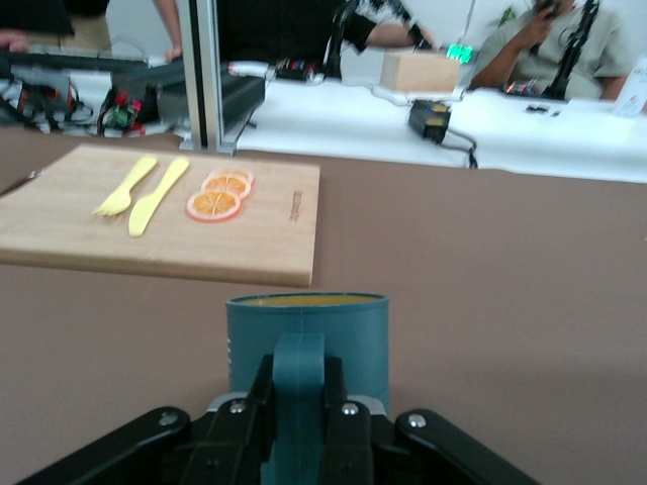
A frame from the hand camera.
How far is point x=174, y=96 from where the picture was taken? 25.9 in
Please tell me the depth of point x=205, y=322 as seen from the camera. 12.0 in
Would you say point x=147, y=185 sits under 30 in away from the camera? yep
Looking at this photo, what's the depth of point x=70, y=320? 11.6 in
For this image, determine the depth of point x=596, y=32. 50.5 in
